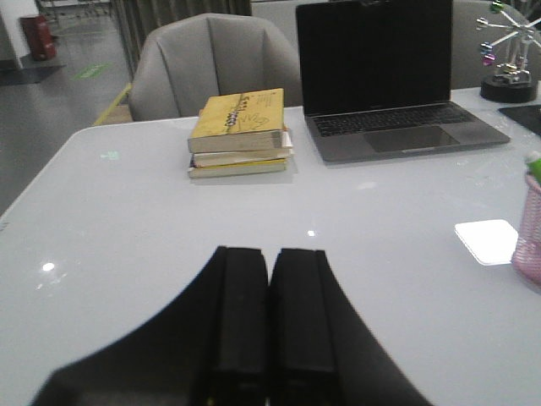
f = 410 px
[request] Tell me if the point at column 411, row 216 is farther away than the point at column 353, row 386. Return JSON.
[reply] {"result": true}
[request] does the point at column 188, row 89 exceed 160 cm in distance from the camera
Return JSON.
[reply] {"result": false}
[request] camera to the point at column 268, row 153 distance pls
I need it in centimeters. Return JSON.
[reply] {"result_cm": 64.1}
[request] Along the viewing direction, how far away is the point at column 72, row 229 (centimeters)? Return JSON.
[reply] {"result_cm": 54.9}
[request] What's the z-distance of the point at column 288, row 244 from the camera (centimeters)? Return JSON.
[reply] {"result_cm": 48.7}
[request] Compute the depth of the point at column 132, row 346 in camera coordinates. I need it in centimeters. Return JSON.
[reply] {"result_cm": 6.9}
